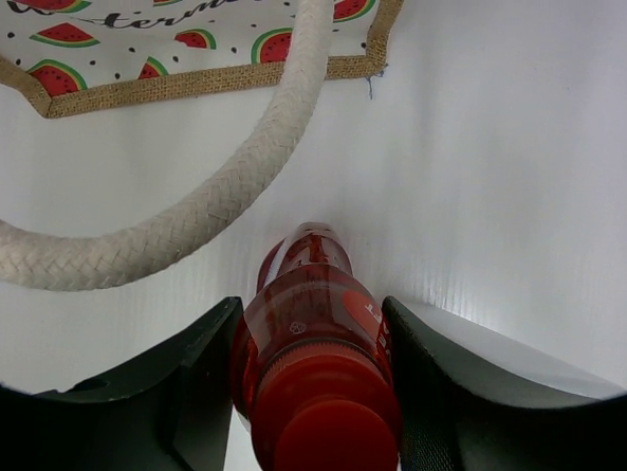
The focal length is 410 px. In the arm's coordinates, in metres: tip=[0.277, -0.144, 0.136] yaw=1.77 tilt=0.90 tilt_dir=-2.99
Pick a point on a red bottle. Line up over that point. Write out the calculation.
Red bottle: at (312, 380)
Spot straight below the gripper: (309, 307)
Error right in the picture ≈ -0.003 m
Error up in the picture ≈ -0.008 m
Picture right, in the arm's axes = (cos(yaw), sin(yaw)) = (cos(1.77), sin(1.77)) = (-0.198, 0.980)
Picture up, in the arm's axes = (-sin(yaw), cos(yaw)) = (-0.980, -0.198)
Move = error right × picture right + error up × picture up = -0.003 × (-0.198, 0.980) + (-0.008) × (-0.980, -0.198) = (0.008, -0.001) m
New position = tip + move = (0.277, -0.144) + (0.008, -0.001) = (0.285, -0.145) m
Length of the move = √(0.008² + (-0.001)²) = 0.008 m
Lined up already (within 0.02 m)? 0.008 < 0.02, so yes
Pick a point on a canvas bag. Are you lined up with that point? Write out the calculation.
Canvas bag: at (43, 261)
Spot straight below the gripper: (309, 307)
Error right in the picture ≈ -0.051 m
Error up in the picture ≈ 0.016 m
Picture right, in the arm's axes = (cos(yaw), sin(yaw)) = (cos(1.77), sin(1.77)) = (-0.198, 0.980)
Picture up, in the arm's axes = (-sin(yaw), cos(yaw)) = (-0.980, -0.198)
Move = error right × picture right + error up × picture up = -0.051 × (-0.198, 0.980) + 0.016 × (-0.980, -0.198) = (-0.006, -0.053) m
New position = tip + move = (0.277, -0.144) + (-0.006, -0.053) = (0.271, -0.197) m
Length of the move = √((-0.006)² + (-0.053)²) = 0.053 m
Lined up (within 0.02 m)? 0.053 ≥ 0.02, so no
